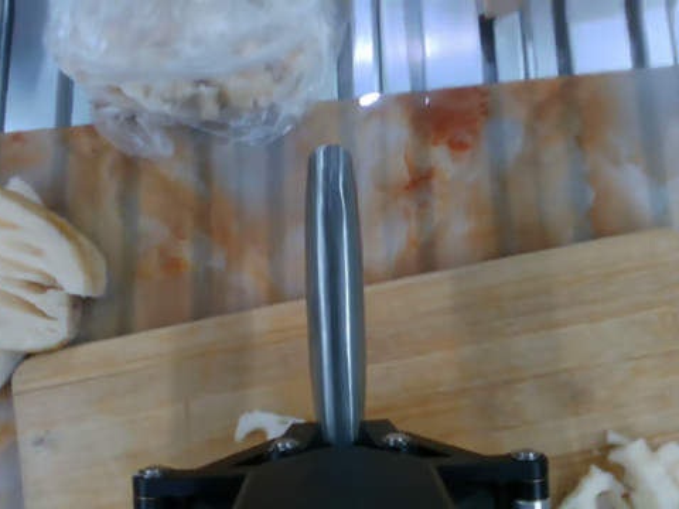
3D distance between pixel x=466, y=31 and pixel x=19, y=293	27.2 cm
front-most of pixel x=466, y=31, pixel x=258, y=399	pixel x=258, y=399
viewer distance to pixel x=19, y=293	31.1 cm
